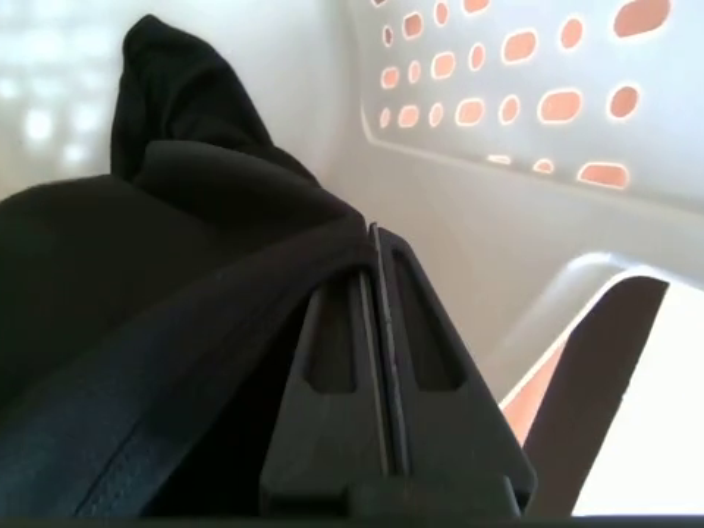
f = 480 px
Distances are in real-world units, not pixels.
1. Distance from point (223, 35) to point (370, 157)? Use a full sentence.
As the crow flies, point (370, 157) to point (223, 35) is 15.8 cm.
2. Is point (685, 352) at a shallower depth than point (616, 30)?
No.
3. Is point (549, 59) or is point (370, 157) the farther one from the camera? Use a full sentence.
Given point (549, 59) and point (370, 157), the farther one from the lens is point (370, 157).
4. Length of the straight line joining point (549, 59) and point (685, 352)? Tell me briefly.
Straight-line distance, point (549, 59) to point (685, 352): 38.9 cm.
